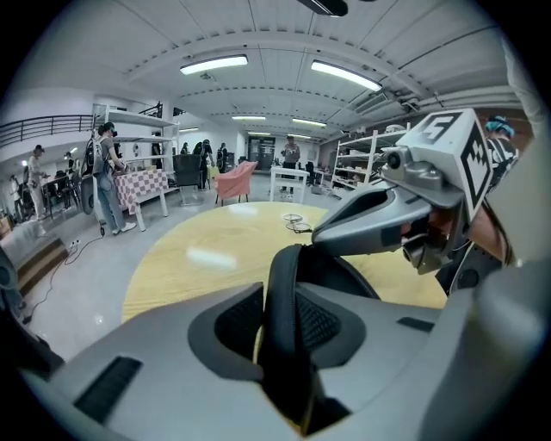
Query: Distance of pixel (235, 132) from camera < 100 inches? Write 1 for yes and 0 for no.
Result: 0
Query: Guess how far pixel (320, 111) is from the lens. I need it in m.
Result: About 3.544 meters from the camera.
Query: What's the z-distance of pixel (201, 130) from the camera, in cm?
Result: It's about 471.0 centimeters away.
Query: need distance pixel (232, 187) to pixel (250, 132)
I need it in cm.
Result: I get 436.0 centimeters.
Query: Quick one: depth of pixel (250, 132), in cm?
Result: 495.7 centimeters from the camera.
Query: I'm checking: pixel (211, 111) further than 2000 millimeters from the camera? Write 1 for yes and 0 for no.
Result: 1
